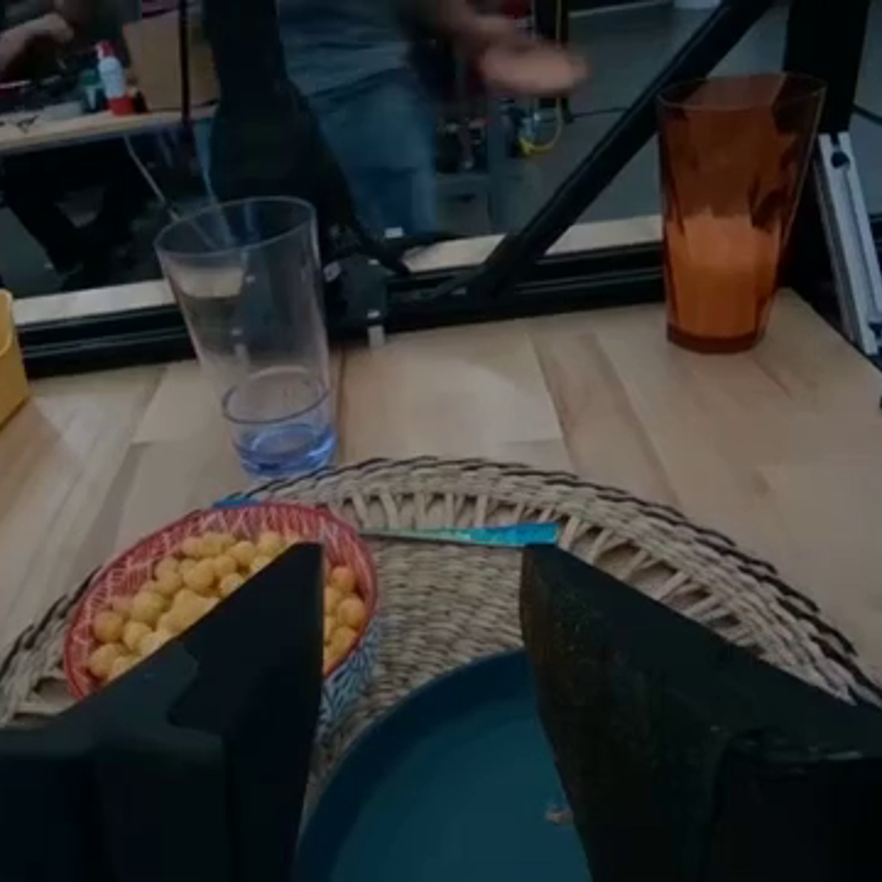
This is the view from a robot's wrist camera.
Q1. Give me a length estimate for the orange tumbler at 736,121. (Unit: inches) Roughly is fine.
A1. 7 in.

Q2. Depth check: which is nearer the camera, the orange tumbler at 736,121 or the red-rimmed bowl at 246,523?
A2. The closer one is the red-rimmed bowl.

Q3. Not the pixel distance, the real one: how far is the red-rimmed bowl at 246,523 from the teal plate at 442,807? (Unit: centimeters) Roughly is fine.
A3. Around 14 cm.

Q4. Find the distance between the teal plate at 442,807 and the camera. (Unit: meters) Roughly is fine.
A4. 0.26 m or so.

